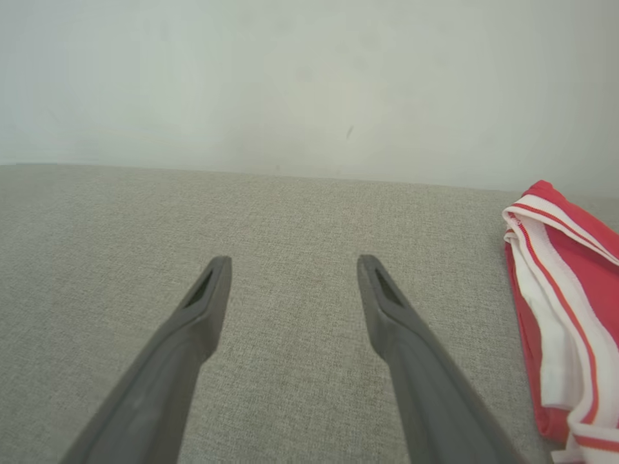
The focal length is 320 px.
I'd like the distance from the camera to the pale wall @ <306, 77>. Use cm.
41.6 cm.
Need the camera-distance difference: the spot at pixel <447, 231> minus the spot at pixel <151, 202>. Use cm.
-6.0 cm.
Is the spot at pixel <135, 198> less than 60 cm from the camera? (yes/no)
Yes.
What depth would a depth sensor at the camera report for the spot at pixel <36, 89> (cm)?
53.7 cm.
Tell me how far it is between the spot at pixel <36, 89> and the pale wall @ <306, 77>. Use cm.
50.4 cm.
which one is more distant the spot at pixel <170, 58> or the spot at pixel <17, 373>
The spot at pixel <170, 58>.
